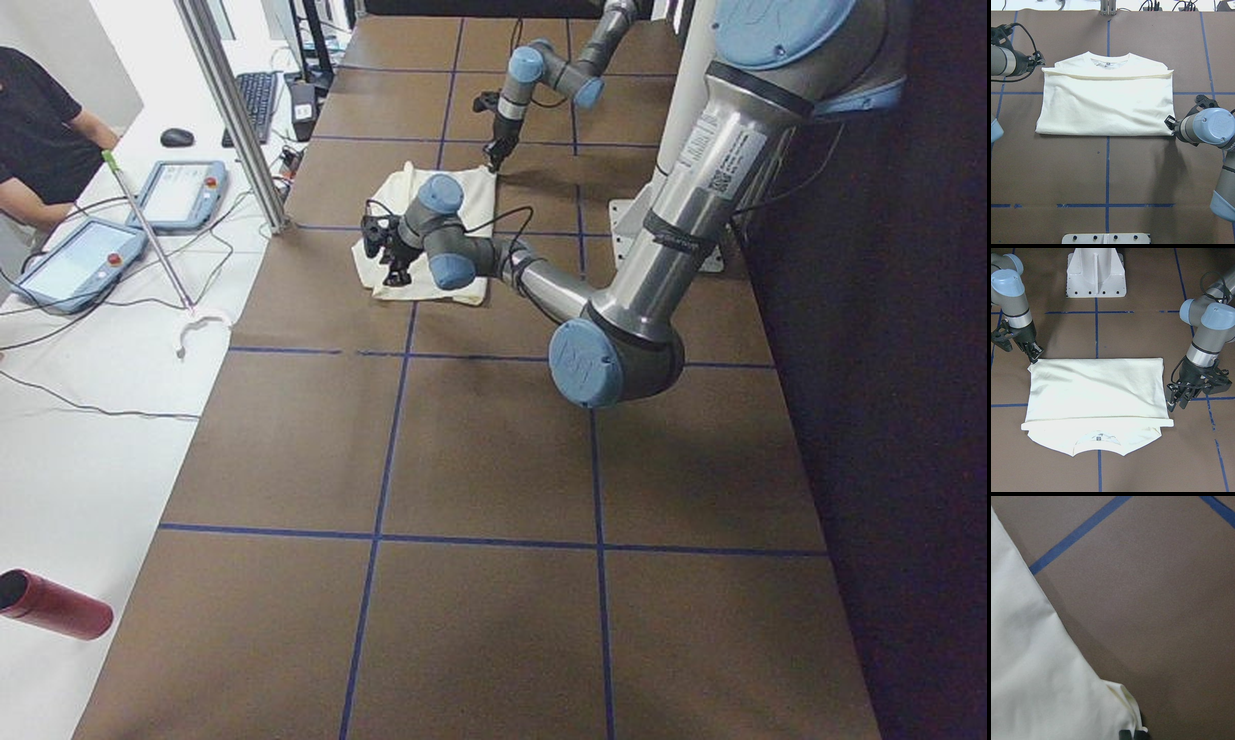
Guess how far the cloth at pixel (1000, 649) is from the lens. Answer in a sentence. Answer: It's roughly 193 mm from the lens.
The point at (1048, 521) and the point at (1091, 668): which of them is farther from the lens? Answer in a sentence. Answer: The point at (1048, 521) is further away.
depth of the point at (1203, 527)
Answer in a sentence. Answer: That's 190 mm.
Range to the point at (1054, 574)? Answer in a sentence. Answer: The point at (1054, 574) sits about 206 mm away.
